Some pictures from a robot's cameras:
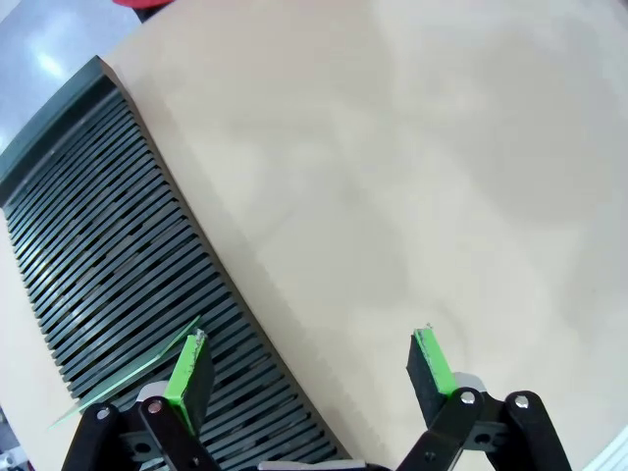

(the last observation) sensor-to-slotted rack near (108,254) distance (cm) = 23.9
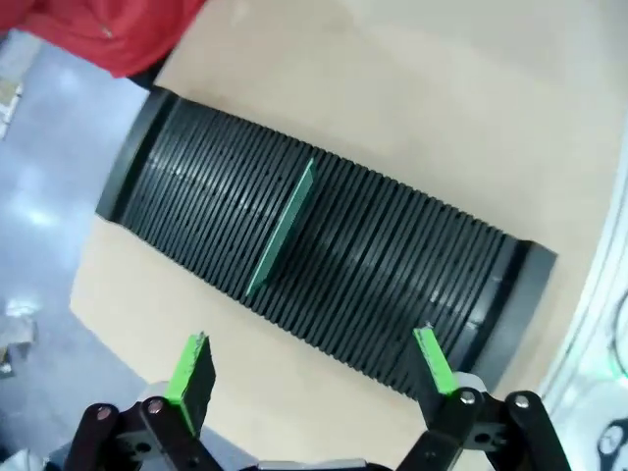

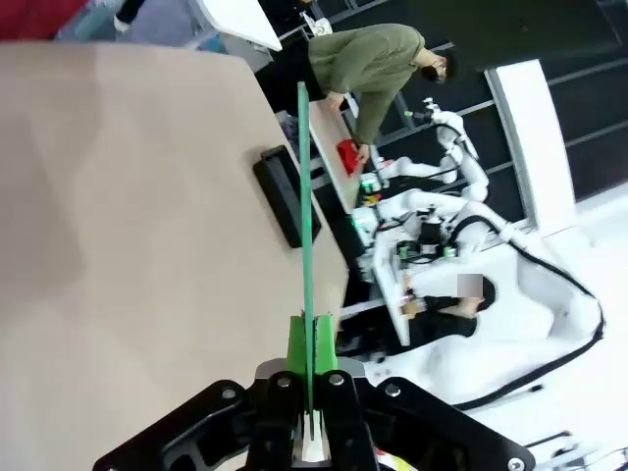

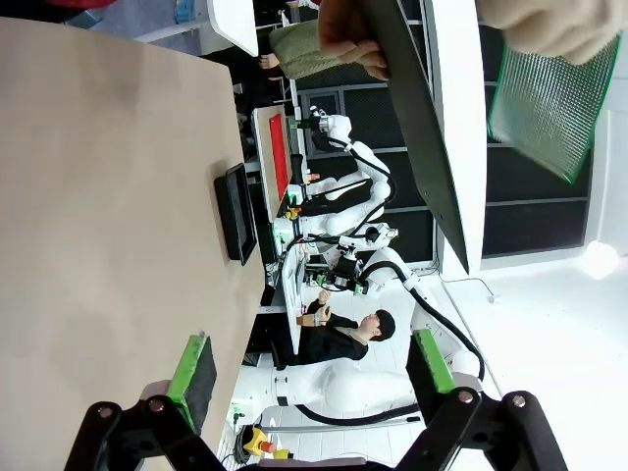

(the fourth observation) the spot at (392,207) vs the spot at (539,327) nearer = spot at (539,327)
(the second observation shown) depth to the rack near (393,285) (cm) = 31.5
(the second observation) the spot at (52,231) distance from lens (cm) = 163.3
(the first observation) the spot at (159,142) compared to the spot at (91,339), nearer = spot at (91,339)
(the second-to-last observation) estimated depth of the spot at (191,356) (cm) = 31.4
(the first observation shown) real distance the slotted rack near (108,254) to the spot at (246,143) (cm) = 13.6
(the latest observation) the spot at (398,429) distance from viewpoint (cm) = 288.3
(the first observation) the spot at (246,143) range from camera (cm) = 26.1
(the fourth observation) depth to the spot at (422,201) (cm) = 488.2
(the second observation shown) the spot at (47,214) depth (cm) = 165.9
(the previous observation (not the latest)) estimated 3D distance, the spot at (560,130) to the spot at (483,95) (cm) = 120.5
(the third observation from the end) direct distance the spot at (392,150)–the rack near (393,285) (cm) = 13.7
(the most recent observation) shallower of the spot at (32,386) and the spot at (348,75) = spot at (32,386)
